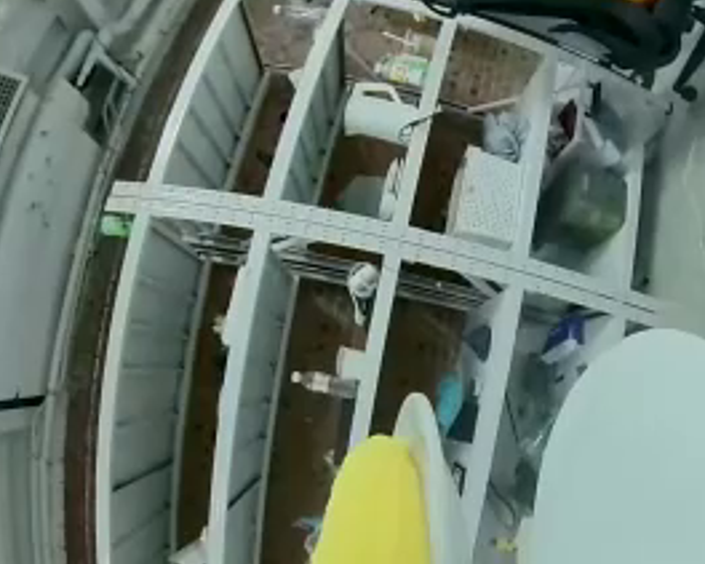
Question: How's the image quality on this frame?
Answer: It's soft and a bit blurry, with low detail.

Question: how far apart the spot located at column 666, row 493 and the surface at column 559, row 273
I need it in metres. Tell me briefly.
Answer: Just about 1.05 m.

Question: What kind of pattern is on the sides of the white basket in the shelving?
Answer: It has a grid of small holes all over its sides.

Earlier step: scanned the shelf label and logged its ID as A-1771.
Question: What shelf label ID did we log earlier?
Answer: The shelf label ID logged earlier was A-1771.

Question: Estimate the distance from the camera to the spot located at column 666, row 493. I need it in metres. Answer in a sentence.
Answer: I'd say 0.32 m.

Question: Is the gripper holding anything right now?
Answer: Nothing that I can see

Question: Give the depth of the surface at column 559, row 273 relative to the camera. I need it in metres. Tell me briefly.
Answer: Roughly 1.28 m from the viewpoint.

